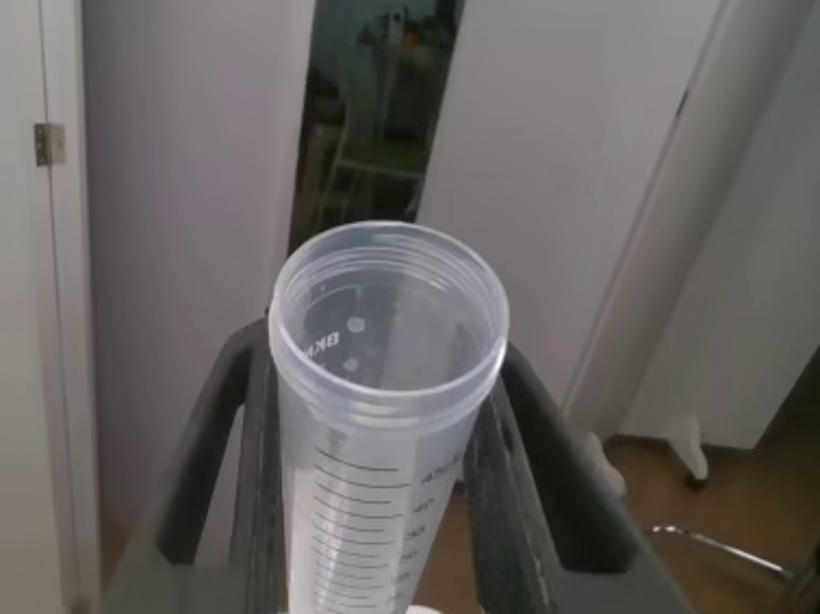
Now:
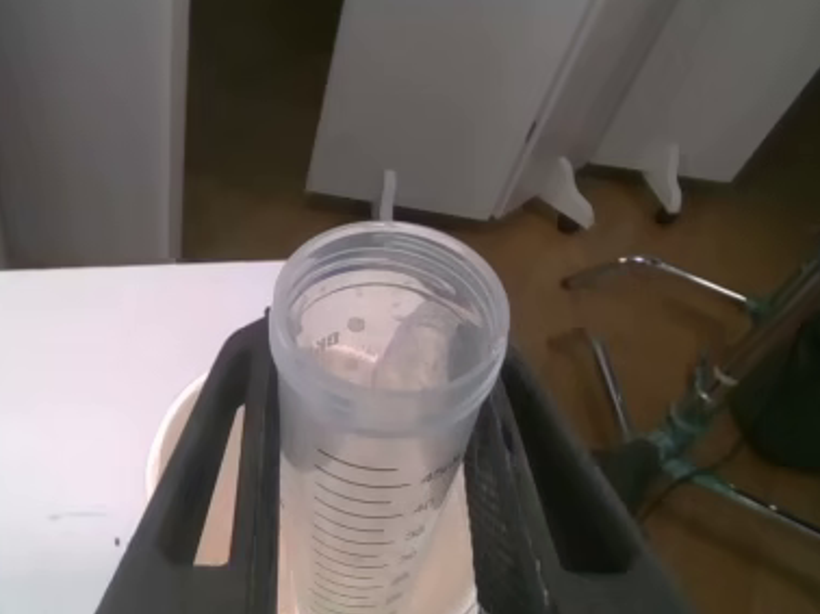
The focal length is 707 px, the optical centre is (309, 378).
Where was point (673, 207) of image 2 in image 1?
[701, 473]
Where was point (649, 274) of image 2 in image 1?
[684, 542]
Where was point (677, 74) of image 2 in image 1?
[686, 362]
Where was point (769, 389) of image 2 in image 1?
out of view
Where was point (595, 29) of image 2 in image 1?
[604, 339]
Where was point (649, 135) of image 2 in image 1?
[670, 410]
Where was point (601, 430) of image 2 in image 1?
out of view
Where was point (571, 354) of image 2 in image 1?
out of view
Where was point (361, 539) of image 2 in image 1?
moved
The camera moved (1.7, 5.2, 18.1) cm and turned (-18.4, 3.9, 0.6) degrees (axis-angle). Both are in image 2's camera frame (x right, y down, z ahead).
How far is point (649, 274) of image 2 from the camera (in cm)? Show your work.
Match in image 1: (684, 542)
Lens distortion: small
Corrected for the turn = (684, 542) rotated by (18.4, -3.9, -0.6) degrees = (618, 307)
Parallax in y = 307 - 274 = 33 px
Pixels from centre = 307 - 378 = -71 px
Depth = (focal length * move down - pixels from centre * move ahead) / parallax = (707 * 5.2 - (-71) * 18.1) / 33 = (3676.4 - (-1285.1)) / 33 = 4961.5 / 33 = 150.3 cm
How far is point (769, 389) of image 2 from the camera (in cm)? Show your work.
Match in image 1: out of view, so can't triangulate
Estimated depth ~ 115.9 cm
